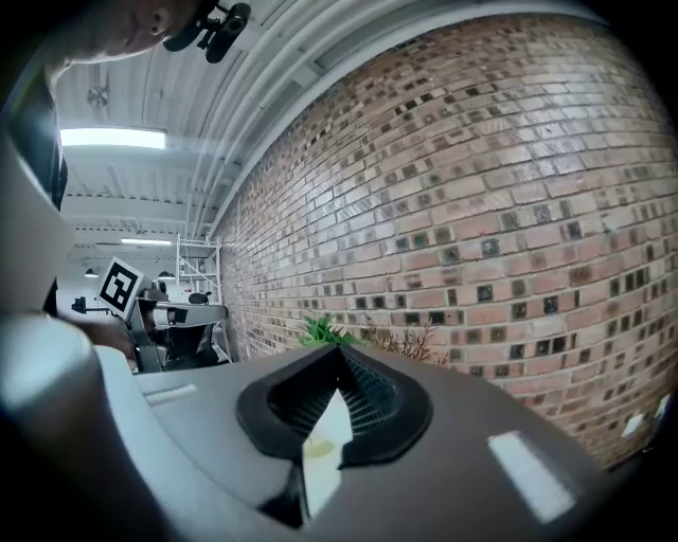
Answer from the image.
Operator: Work out whether the spot at pixel (422, 270) or the spot at pixel (346, 252) is the more distant one.
1. the spot at pixel (346, 252)
2. the spot at pixel (422, 270)
Robot: 1.
Operator: What's the range from the camera to the spot at pixel (442, 330)?
1. 760 millimetres
2. 418 millimetres
Robot: 2.
Operator: Is the spot at pixel (467, 371) or the spot at pixel (201, 232) the nearer one?
1. the spot at pixel (467, 371)
2. the spot at pixel (201, 232)
Robot: 1.
Operator: Quick one: depth of the spot at pixel (411, 174)?
1. 465 millimetres
2. 220 millimetres
Robot: 1.
Operator: How much distance separates the camera from the spot at pixel (384, 172)?
1. 527 millimetres
2. 316 millimetres
Robot: 1.
Operator: Not the pixel distance, the real one: how far is the spot at pixel (346, 252) from the spot at pixel (411, 174)?
1. 370 millimetres
2. 568 millimetres
Robot: 1.
